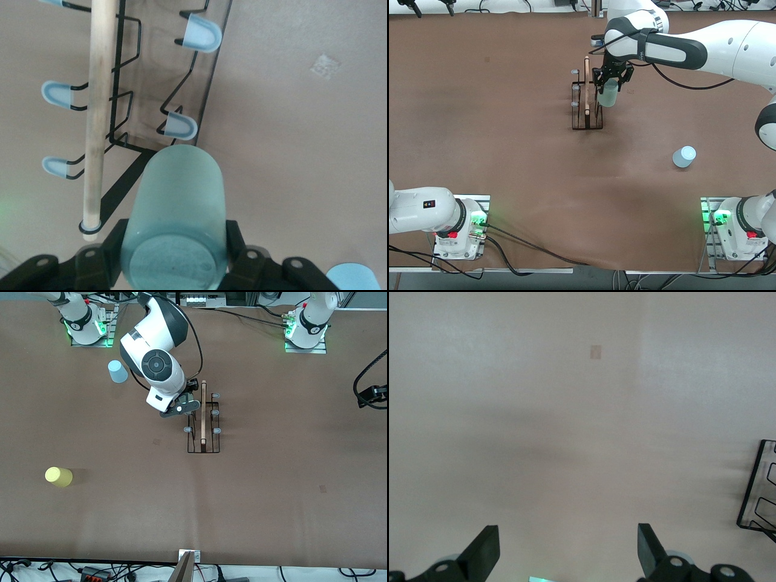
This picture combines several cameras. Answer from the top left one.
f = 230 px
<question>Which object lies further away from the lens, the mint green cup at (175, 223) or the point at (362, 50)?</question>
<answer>the point at (362, 50)</answer>
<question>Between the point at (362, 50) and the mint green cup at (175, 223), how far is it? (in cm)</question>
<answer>~29.2 cm</answer>
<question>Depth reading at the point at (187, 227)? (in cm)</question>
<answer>~12.2 cm</answer>
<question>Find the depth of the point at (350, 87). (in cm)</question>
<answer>~28.5 cm</answer>
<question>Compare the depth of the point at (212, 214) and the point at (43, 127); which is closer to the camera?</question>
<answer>the point at (212, 214)</answer>
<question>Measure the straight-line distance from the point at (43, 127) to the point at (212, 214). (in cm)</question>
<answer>~36.3 cm</answer>
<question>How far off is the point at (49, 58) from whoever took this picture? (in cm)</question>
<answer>~33.1 cm</answer>
